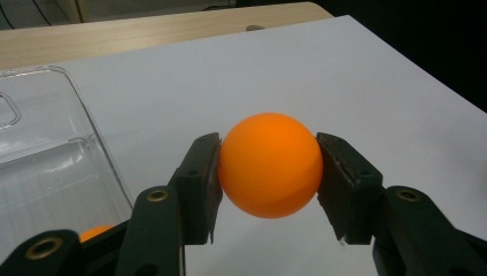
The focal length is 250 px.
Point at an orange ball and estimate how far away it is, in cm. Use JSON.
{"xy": [271, 160], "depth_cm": 7.1}
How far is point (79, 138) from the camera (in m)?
0.22
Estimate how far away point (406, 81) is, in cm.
43.9
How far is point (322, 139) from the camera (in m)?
0.08
